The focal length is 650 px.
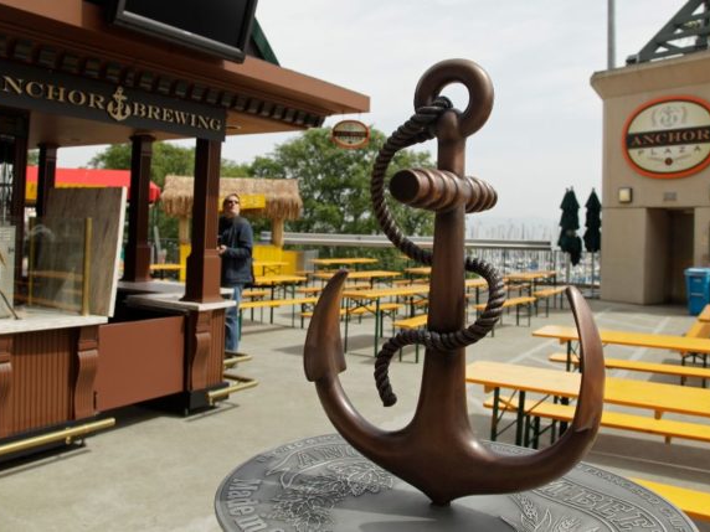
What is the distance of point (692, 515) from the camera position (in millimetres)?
3285

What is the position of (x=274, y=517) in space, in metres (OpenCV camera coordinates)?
(-0.25, 0.78, 2.00)

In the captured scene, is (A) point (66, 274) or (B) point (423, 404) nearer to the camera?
(B) point (423, 404)

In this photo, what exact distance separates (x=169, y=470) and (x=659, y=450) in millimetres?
4109

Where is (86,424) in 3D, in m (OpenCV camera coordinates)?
(-2.09, 1.24, 5.03)

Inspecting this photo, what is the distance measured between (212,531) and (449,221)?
2582mm

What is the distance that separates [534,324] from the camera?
13.1m

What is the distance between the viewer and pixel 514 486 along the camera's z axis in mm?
1988

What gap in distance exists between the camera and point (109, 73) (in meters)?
4.96

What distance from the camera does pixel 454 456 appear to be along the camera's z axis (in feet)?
6.80

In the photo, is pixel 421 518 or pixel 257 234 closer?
pixel 421 518

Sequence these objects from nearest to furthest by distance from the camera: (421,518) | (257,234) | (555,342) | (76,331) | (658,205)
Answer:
(421,518) → (76,331) → (555,342) → (658,205) → (257,234)

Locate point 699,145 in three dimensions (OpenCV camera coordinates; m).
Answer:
(8.36, -2.92, 15.71)

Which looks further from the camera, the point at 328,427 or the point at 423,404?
the point at 328,427

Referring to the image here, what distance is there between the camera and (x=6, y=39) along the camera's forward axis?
4.27 m

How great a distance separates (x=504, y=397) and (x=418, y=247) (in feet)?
17.0

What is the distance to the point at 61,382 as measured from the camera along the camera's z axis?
4939 mm

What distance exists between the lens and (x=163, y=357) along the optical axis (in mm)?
5854

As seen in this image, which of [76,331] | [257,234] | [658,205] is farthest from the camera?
[257,234]

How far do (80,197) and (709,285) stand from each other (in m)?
14.1

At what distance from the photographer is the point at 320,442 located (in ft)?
9.26

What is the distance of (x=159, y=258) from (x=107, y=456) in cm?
1748

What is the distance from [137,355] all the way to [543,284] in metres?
17.0
